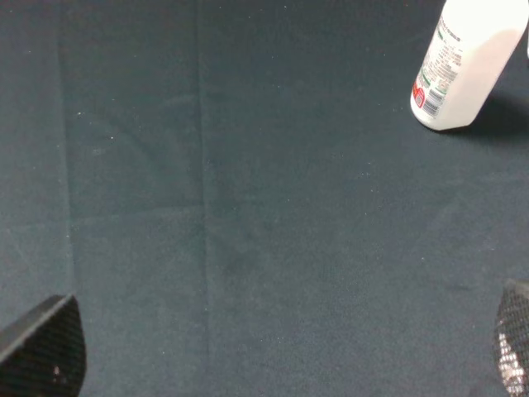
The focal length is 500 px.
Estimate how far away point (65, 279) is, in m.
0.358
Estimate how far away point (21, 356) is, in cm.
8.9
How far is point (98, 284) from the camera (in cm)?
35.6
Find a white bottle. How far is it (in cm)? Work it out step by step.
Pixel: (478, 33)
Opposite edges: (429, 45), (500, 72)
Apparent size = sqrt((500 - 429)**2 + (72 - 45)**2) = 76 px
True size ~ 5.4 cm
Distance from the camera = focal length * true size / apparent size = 500 * 5.4 / 76 = 35.5 cm
